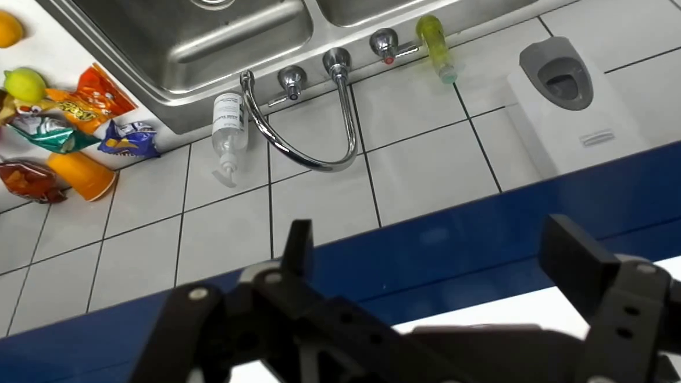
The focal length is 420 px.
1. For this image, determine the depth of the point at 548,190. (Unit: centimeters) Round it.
29 centimeters.
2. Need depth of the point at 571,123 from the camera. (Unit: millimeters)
604 millimeters.
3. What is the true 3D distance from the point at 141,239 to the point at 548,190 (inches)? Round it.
33 inches.
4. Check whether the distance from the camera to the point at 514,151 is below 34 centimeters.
No.
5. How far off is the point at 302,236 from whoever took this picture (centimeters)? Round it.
14 centimeters.
